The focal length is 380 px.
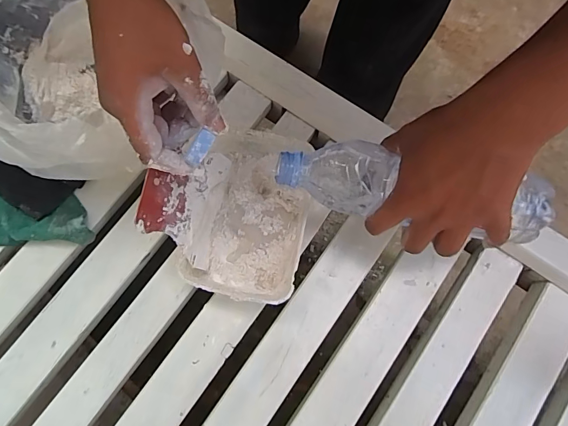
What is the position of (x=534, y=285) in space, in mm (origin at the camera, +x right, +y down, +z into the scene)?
(267, 77, 435)

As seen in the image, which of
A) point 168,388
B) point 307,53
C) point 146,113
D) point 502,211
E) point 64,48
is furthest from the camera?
point 307,53

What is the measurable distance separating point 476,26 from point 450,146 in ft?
2.980

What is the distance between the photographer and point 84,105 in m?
0.421

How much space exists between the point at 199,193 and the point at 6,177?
22.0 centimetres

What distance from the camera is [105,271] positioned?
0.386 m

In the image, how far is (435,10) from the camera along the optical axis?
0.614m

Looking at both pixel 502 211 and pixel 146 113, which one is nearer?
pixel 146 113

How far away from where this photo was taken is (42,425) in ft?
1.125

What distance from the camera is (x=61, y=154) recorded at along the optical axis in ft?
1.036

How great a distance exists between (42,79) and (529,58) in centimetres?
45.1

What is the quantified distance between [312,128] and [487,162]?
0.216 metres

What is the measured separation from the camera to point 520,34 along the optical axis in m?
1.003

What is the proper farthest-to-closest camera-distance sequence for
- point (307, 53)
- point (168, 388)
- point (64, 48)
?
1. point (307, 53)
2. point (64, 48)
3. point (168, 388)

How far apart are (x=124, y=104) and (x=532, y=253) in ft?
1.394

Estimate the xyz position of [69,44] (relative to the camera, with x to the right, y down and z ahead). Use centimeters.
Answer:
(-23.9, -18.8, 40.2)

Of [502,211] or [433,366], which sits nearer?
[502,211]

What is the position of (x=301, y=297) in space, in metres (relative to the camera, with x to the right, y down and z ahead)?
(0.017, 0.087, 0.396)

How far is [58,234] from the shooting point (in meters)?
0.371

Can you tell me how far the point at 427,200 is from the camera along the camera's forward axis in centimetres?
29.4

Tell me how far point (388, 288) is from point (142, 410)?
0.898 ft

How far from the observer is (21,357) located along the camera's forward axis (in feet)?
1.179

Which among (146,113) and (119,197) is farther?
(119,197)
